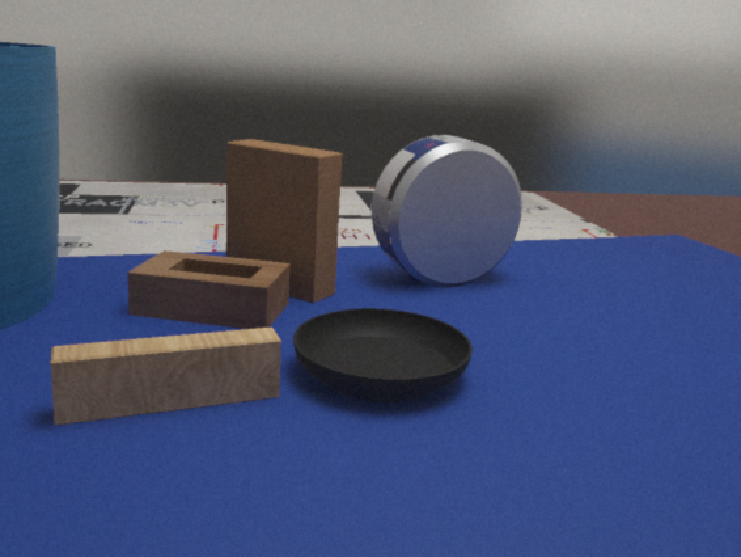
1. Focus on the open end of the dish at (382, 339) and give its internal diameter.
About 0.07 meters
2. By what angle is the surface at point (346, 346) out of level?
About 0 deg
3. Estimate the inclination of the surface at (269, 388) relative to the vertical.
About 0 deg
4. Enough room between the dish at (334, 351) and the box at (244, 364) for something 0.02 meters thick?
No
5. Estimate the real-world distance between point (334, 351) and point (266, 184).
About 0.11 meters
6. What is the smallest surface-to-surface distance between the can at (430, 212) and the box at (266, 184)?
About 0.03 meters
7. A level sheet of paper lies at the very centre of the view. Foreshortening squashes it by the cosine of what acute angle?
About 72 deg
